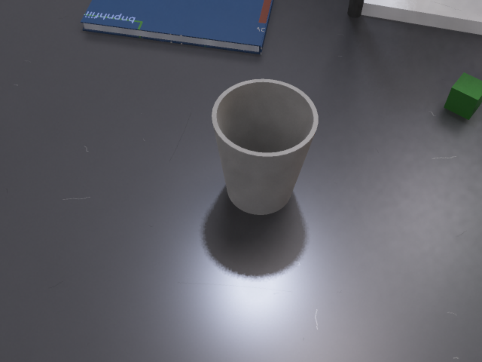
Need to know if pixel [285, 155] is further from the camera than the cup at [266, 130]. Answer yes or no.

No

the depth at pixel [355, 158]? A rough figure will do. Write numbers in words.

Nineteen inches

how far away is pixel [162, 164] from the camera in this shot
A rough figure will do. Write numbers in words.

Eighteen inches

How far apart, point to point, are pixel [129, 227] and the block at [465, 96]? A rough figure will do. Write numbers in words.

Eleven inches

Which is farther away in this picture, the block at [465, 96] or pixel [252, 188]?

The block at [465, 96]

